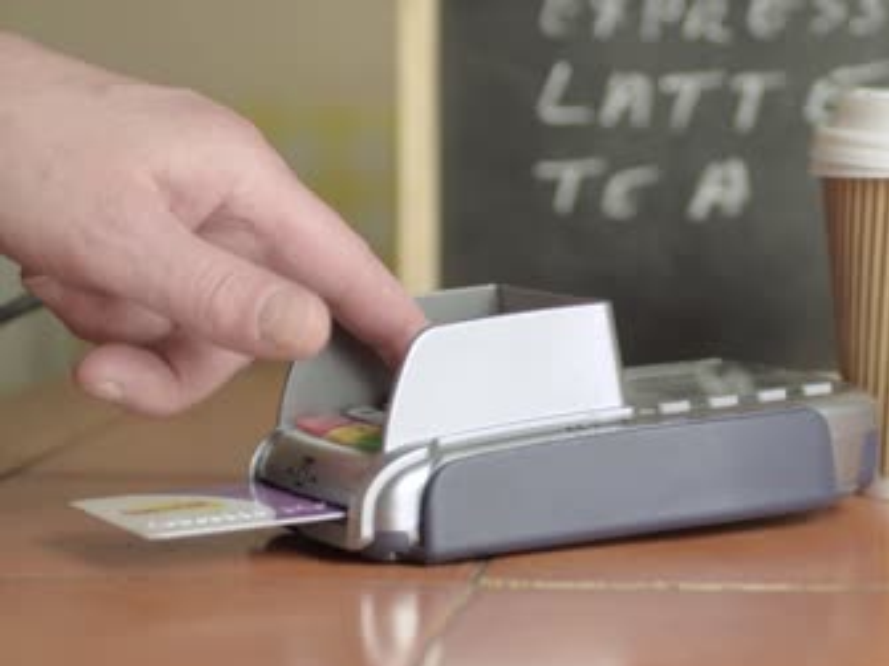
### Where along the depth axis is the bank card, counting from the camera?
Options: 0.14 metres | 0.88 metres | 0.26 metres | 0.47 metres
0.88 metres

